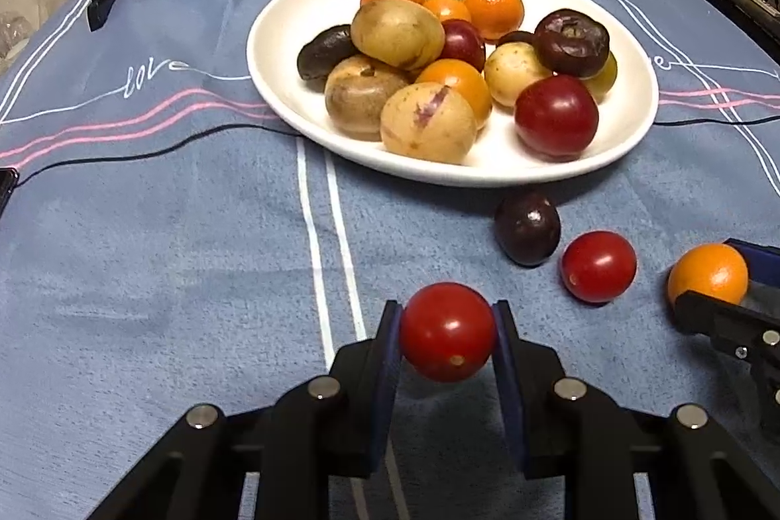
### how wide is the red tomato seen at column 448, row 341, more than 4 centimeters?
no

### Estimate the dark purple fruit seen at column 527, row 228's real width, not how big it looks in the image. A rough figure will do.
3 centimeters

### Could you figure out which of the blue striped tablecloth seen at column 146, row 252 and the red tomato seen at column 448, row 341 is farther away?
the blue striped tablecloth

